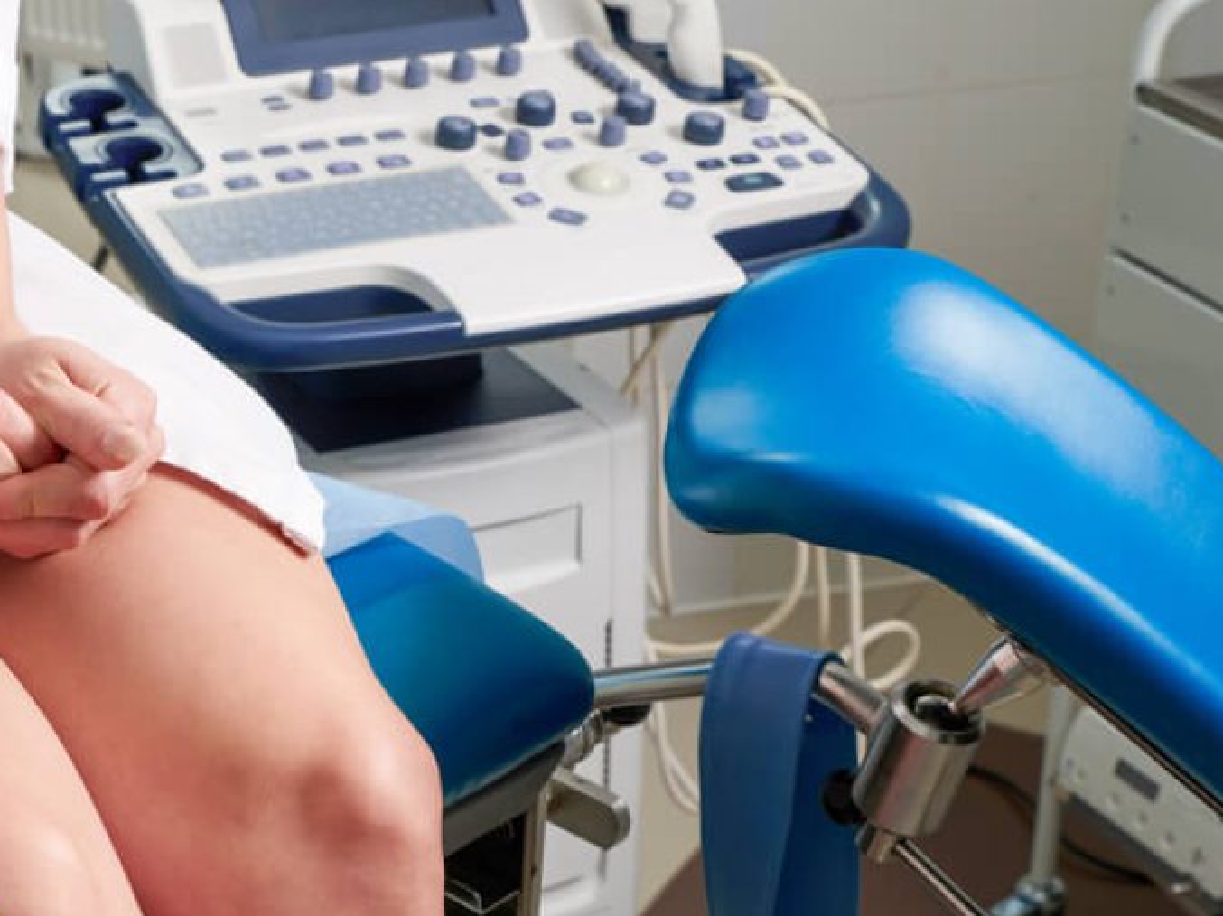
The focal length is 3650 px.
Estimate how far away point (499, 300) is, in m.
2.127
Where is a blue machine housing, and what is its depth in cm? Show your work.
Pixel: (353, 318)
Opposite edges: (85, 210), (904, 243)
Apparent span = sqrt((904 - 85)^2 + (243 - 210)^2) = 820 px
Physical span: about 49.7 cm
Distance = focal length * physical span / apparent span = 3650 * 49.7 / 820 = 221.2 cm
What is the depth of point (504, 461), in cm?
223.7
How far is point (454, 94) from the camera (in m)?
2.376
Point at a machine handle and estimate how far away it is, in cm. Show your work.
Pixel: (421, 326)
Opposite edges: (149, 300), (904, 244)
Apparent span = sqrt((904 - 149)^2 + (300 - 244)^2) = 757 px
Physical span: about 43.8 cm
Distance = focal length * physical span / apparent span = 3650 * 43.8 / 757 = 211.2 cm
